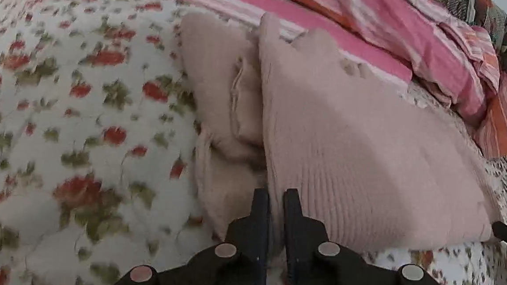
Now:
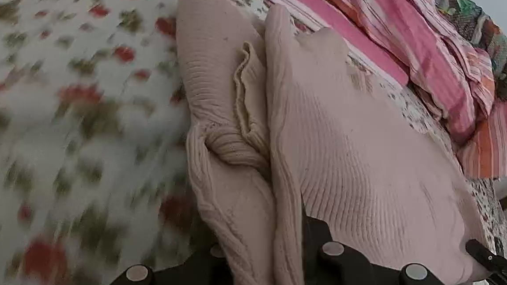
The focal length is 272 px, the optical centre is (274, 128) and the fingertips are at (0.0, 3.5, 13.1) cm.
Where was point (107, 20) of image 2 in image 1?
[92, 98]
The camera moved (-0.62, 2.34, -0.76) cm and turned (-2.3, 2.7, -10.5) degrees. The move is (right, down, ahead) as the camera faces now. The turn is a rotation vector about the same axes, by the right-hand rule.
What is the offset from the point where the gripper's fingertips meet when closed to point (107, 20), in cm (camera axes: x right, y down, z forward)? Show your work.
Match in image 1: (92, 98)
Lens distortion: too large to triangulate
Estimated depth ≈ 13.6 cm
Right of the camera ≈ -10.3 cm
Down from the camera ≈ -6.7 cm
From the fingertips = (right, down, depth) − fingertips = (-10.3, -6.7, 13.6) − (0.0, 3.5, 13.1) = (-10.3, -10.2, 0.5) cm
Between the fingers? no
